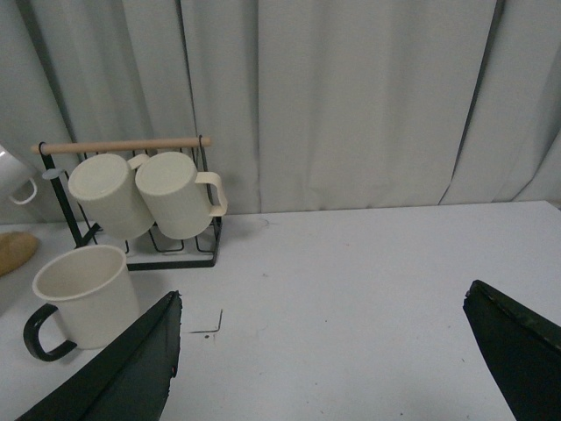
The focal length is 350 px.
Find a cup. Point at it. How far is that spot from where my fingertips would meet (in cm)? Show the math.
Where the fingertips would meet: at (308, 293), depth ≈ 10.0 cm
Cup: at (84, 303), depth ≈ 35.2 cm
Ahead = object depth - fingertip depth = 35.2 - 10.0 = 25.2 cm
Right of the fingertips ≈ -20.7 cm
Down from the fingertips ≈ 6.7 cm
Distance = √(ahead² + right² + down²) = √(25.2² + (-20.7)² + 6.7²) = 33.3 cm
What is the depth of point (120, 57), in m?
0.482
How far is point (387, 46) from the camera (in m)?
0.482
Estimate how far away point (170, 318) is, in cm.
9.0
